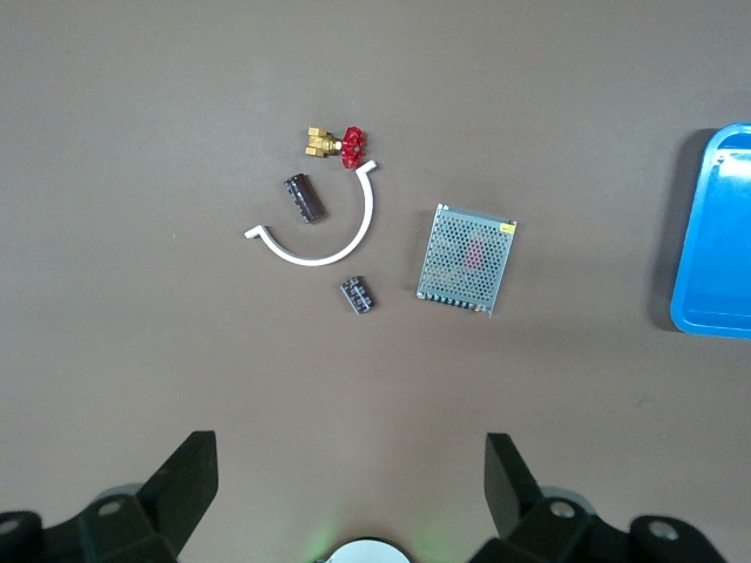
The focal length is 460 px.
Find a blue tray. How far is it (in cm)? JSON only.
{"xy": [710, 305], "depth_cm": 60.9}
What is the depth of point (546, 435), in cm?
66.2
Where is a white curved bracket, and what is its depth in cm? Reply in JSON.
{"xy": [259, 231], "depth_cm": 60.8}
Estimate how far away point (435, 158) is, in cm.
59.6
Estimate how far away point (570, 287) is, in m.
0.618
